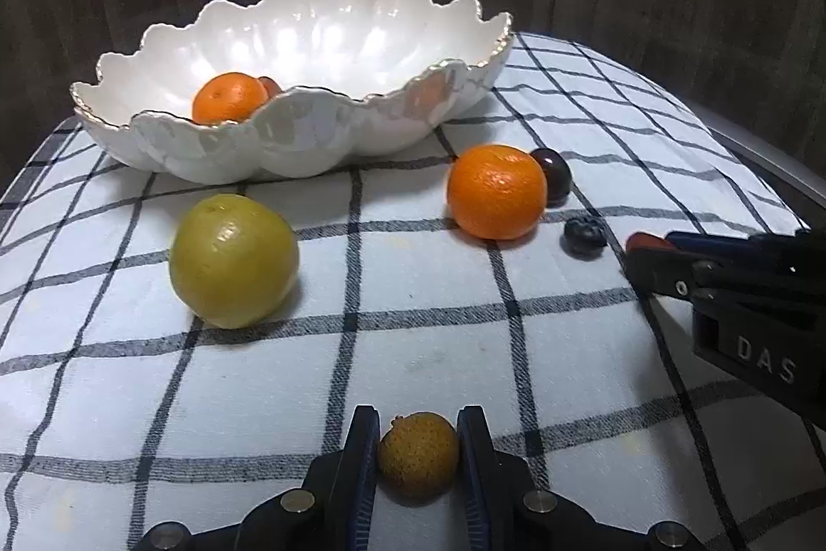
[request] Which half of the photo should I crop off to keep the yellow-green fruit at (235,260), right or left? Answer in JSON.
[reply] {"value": "right"}
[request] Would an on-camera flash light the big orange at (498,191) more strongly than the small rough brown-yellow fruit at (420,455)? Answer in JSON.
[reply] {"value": "no"}
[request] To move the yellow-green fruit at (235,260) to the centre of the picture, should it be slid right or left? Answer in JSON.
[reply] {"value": "right"}
